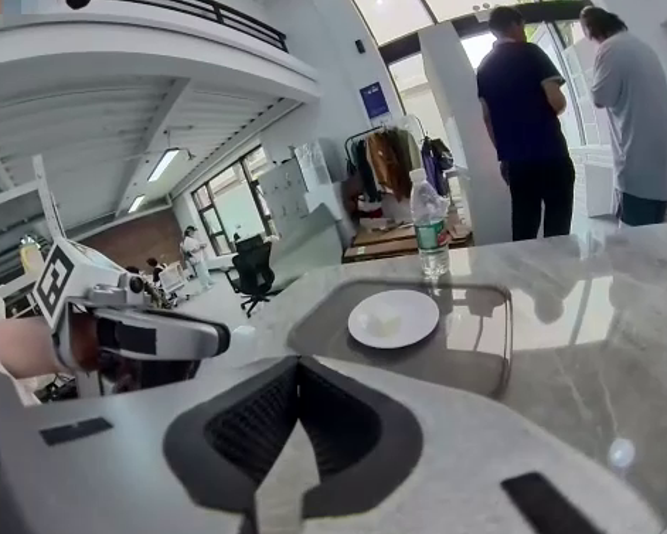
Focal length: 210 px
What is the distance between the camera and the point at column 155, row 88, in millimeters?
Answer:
1246 mm
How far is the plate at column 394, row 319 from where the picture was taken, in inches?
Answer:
14.8 in
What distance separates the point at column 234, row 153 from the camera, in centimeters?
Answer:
374.2 cm
